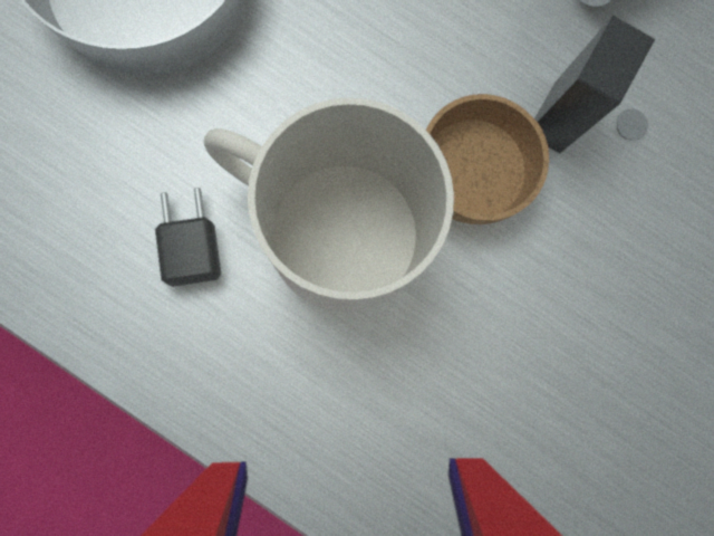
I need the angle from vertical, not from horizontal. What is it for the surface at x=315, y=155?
Roughly 0°
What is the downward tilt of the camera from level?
Roughly 82°
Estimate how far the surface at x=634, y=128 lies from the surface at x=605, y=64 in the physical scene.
Roughly 9.4 centimeters
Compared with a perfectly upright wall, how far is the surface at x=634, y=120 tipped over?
Roughly 90°
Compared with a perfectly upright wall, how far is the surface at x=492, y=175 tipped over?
Roughly 90°
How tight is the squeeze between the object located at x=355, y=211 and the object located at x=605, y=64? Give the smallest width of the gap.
Roughly 8.3 centimeters
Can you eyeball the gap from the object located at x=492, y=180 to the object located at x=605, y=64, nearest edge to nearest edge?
Roughly 0.6 centimeters
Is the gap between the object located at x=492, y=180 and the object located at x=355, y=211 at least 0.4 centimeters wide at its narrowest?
Yes
